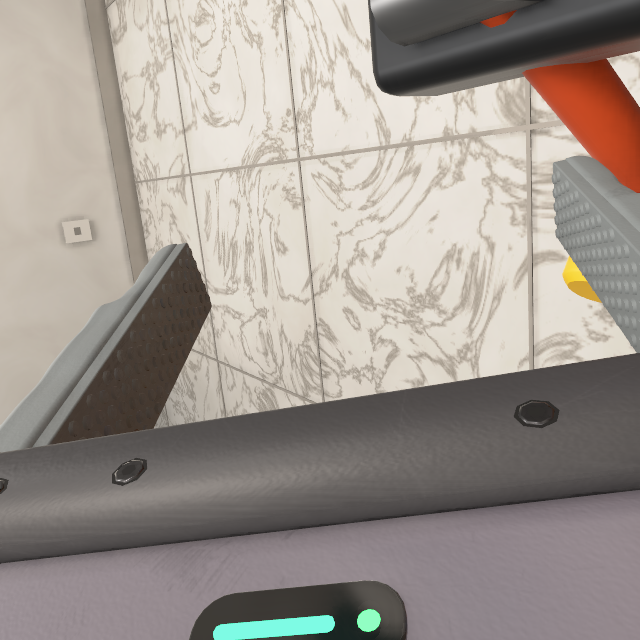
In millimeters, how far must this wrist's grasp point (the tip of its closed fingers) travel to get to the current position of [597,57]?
125

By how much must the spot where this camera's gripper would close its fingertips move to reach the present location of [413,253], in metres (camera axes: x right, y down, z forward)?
(0.218, -0.141, 1.295)

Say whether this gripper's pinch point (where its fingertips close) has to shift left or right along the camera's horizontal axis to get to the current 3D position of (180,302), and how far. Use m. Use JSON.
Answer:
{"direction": "left", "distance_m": 0.055}

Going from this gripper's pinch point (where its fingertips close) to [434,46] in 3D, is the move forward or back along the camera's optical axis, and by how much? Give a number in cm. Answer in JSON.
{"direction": "forward", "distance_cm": 6.6}

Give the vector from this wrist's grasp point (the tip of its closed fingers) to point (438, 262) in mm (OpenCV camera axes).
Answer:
(268, -112, 1233)

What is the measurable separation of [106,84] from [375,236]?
1.932 meters

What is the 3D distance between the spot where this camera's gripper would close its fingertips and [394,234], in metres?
1.362

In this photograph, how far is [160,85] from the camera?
8.136 ft

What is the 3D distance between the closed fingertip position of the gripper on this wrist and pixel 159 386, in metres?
0.076

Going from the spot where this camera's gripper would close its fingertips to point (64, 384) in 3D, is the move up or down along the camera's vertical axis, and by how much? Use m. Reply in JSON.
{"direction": "down", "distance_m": 0.038}

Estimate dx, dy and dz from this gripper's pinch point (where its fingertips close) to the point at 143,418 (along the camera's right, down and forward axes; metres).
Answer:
(-0.056, 0.048, -0.043)

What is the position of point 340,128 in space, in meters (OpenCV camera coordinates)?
(0.055, -0.516, 1.602)

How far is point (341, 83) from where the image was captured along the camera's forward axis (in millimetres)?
1559

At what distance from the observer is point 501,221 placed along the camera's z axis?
124.5 cm

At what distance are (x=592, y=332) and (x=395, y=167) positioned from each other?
2.025ft

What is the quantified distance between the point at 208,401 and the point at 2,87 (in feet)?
5.450

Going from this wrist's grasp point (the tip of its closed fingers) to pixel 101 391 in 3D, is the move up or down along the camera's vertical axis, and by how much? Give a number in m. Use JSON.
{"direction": "down", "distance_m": 0.040}

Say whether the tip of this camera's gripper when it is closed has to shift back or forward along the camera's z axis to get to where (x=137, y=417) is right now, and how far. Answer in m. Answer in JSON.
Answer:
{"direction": "back", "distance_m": 0.045}

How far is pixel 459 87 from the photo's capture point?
0.276 m

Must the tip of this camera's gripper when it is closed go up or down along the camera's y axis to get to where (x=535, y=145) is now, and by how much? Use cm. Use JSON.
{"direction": "up", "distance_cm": 31.1}
